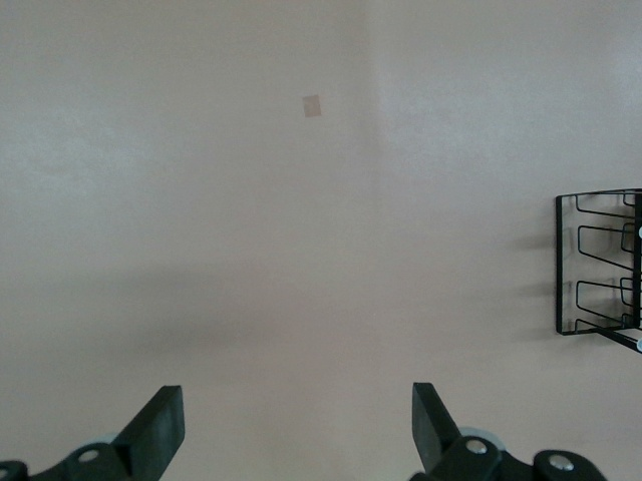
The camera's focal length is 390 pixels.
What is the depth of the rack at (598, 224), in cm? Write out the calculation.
True size ≈ 22.8 cm
Opposite edges: (598, 191), (598, 333)
Apparent size = 333 − 191 = 142 px
Depth = focal length × true size ÷ apparent size = 390 × 22.8 ÷ 142 = 62.6 cm
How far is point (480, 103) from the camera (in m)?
0.578
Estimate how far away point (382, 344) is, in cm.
62.4
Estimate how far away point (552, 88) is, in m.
0.579
